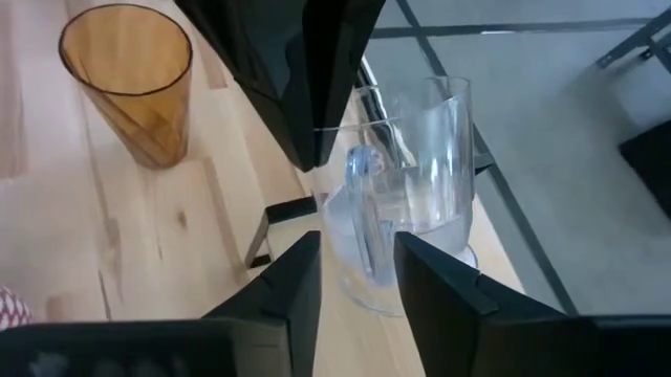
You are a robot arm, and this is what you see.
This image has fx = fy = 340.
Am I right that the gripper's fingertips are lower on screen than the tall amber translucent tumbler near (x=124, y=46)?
yes
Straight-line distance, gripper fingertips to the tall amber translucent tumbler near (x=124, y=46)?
about 11.9 inches
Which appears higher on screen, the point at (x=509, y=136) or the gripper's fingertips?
the point at (x=509, y=136)
